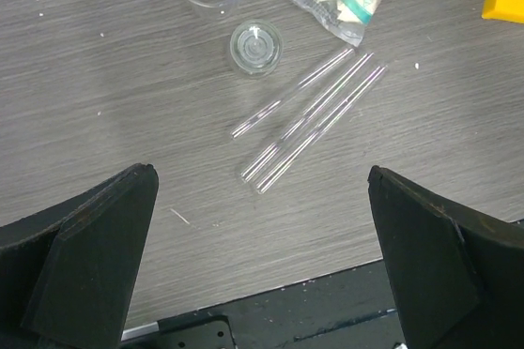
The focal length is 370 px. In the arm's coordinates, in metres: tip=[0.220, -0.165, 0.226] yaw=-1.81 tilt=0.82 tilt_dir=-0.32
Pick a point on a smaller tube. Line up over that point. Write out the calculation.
Smaller tube: at (335, 59)
Spot straight below the gripper: (243, 134)
Gap right in the picture: about 0.090 m
Gap up in the picture: about 0.074 m
Picture right, in the arm's axes = (cos(yaw), sin(yaw)) = (cos(-1.81), sin(-1.81)) = (-0.237, -0.972)
Picture up, in the arm's axes = (-sin(yaw), cos(yaw)) = (0.972, -0.237)
Move = gap right * picture right + gap up * picture up = 0.090 * (-0.237, -0.972) + 0.074 * (0.972, -0.237) = (0.051, -0.105) m
Goal = tip + move = (0.220, -0.165) + (0.051, -0.105) = (0.271, -0.270) m
Length of the move = sqrt(0.051^2 + (-0.105)^2) = 0.117 m
Lined up before moving (within 0.02 m)? 0.117 >= 0.02, so no
